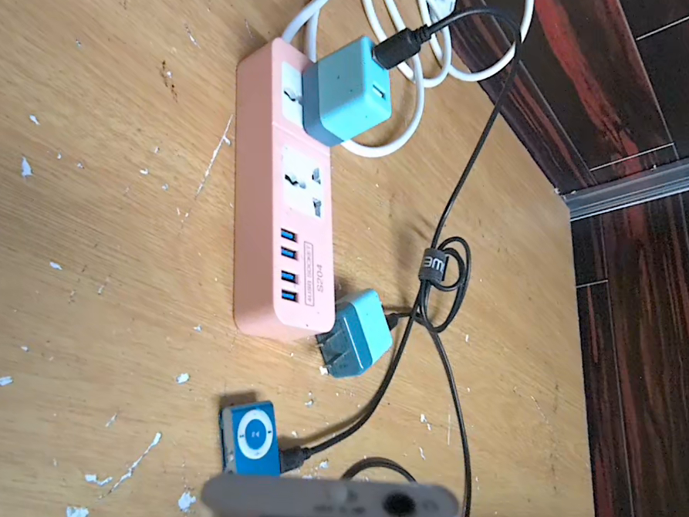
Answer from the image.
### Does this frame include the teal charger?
yes

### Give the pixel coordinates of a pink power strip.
column 278, row 215

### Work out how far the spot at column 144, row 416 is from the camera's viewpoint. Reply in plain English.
Around 222 mm.

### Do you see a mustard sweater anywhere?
no

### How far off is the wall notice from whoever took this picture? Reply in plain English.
I can't find the wall notice in this picture.

